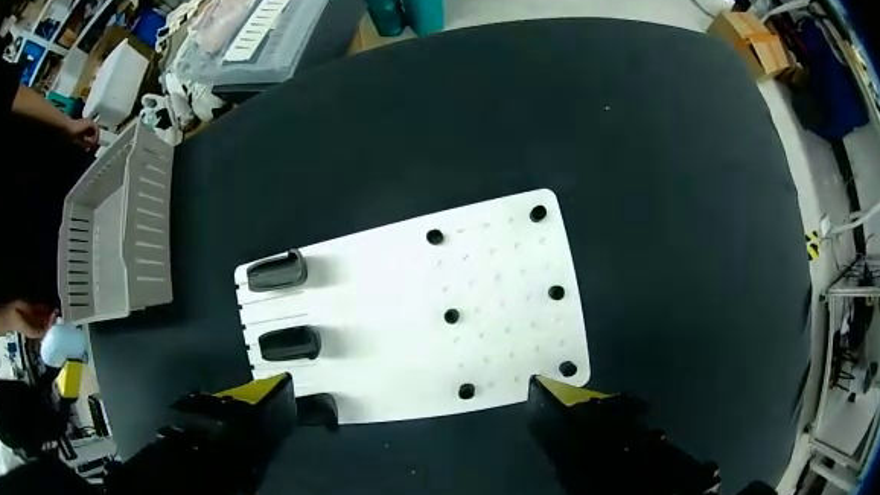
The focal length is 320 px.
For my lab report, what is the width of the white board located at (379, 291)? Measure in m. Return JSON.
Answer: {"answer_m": 0.157}
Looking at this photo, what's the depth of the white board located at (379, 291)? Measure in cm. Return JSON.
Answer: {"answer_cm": 25.2}
